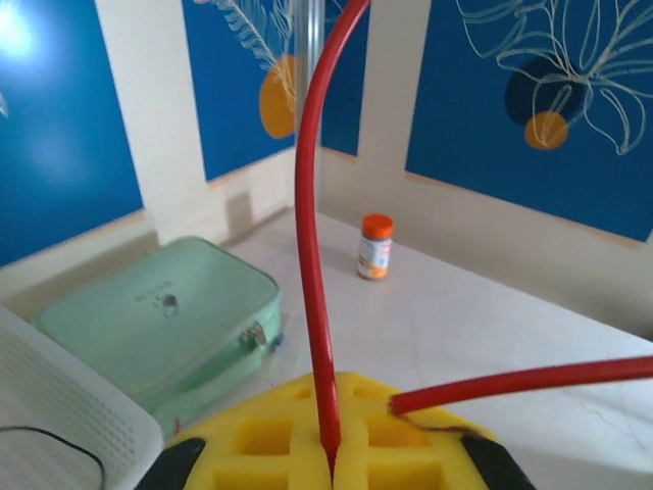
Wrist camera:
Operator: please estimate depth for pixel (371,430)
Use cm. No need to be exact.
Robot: 7 cm
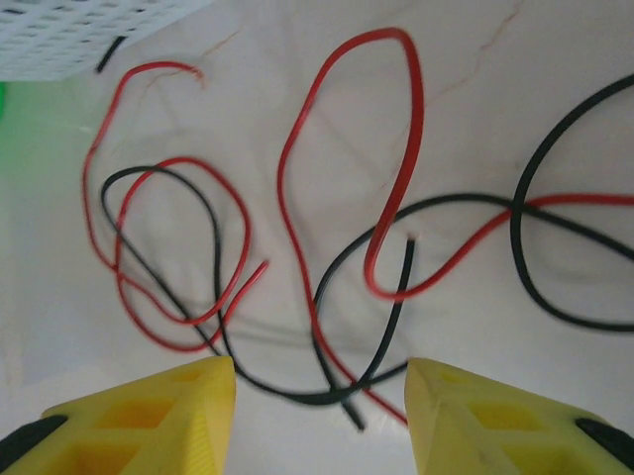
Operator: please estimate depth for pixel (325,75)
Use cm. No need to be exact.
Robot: 17 cm
